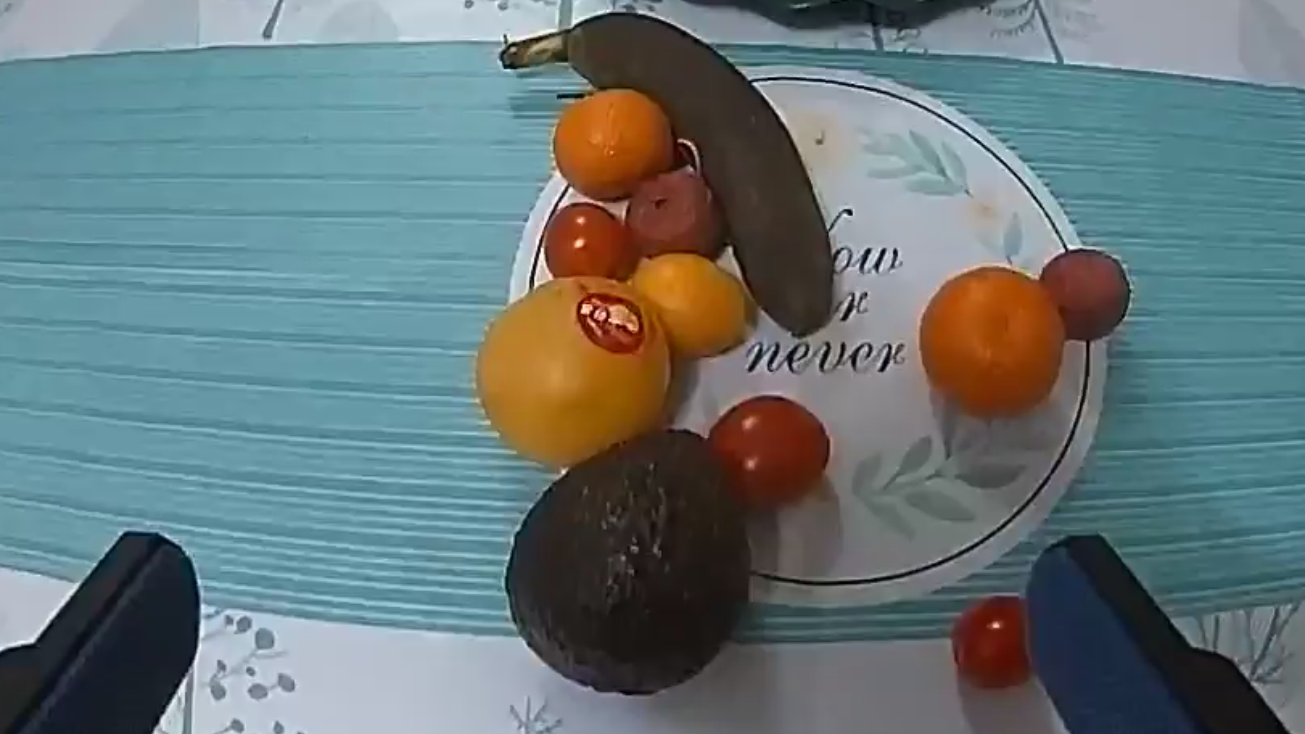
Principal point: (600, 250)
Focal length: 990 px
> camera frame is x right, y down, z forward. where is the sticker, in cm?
(0.3, 1.6, 26.3)
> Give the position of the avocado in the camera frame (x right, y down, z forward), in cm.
(0.6, 6.9, 22.4)
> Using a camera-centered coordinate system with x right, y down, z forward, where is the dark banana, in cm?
(3.9, -3.5, 31.9)
